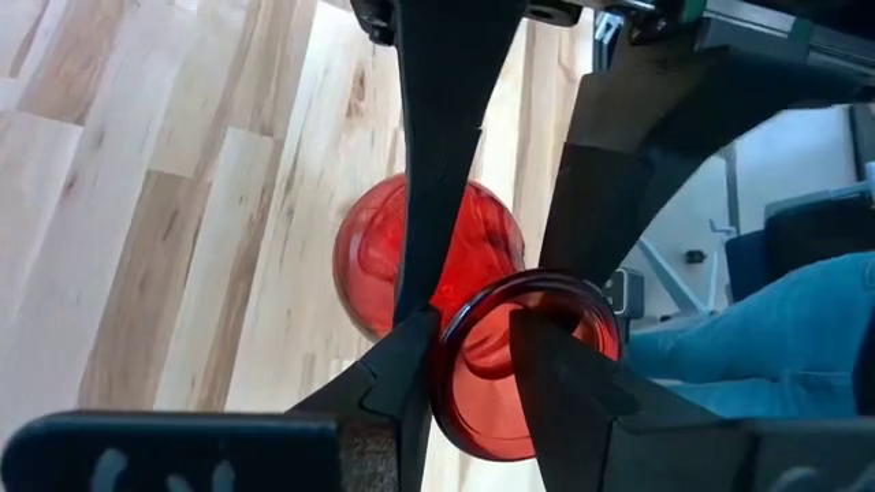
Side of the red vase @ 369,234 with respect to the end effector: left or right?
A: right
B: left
B
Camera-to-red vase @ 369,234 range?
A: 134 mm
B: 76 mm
A
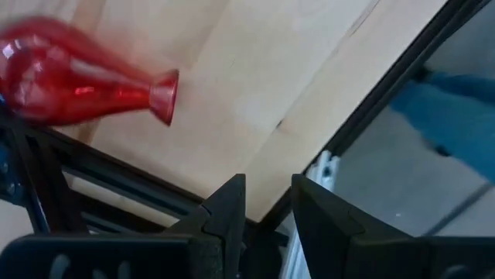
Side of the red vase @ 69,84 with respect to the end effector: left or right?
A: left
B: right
A
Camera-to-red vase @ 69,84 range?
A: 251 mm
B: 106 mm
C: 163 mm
C
